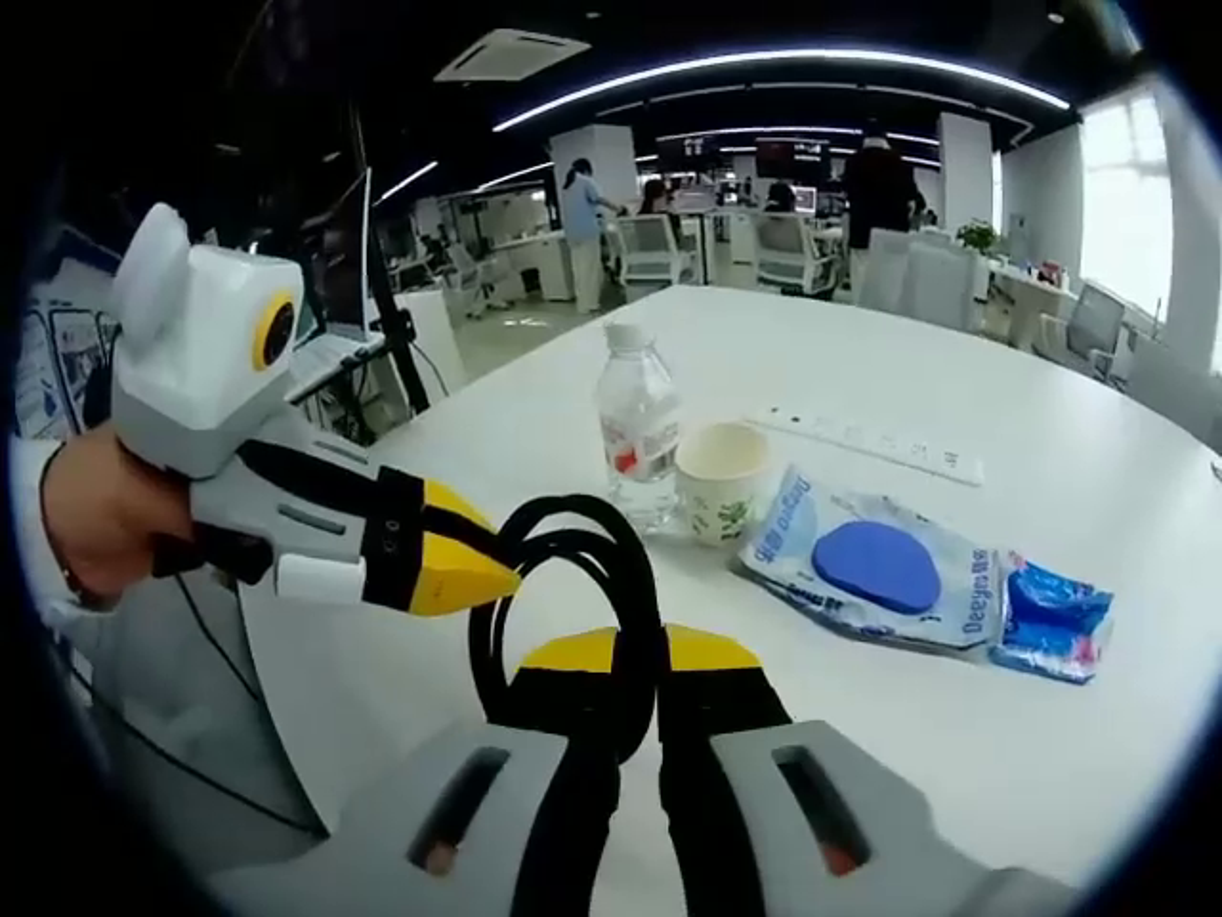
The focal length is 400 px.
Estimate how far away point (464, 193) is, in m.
4.432
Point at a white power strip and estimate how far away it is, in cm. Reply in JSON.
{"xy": [927, 457], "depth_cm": 36.1}
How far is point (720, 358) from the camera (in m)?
0.620
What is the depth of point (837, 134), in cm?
345.5
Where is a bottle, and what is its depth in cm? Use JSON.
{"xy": [638, 400], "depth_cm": 26.7}
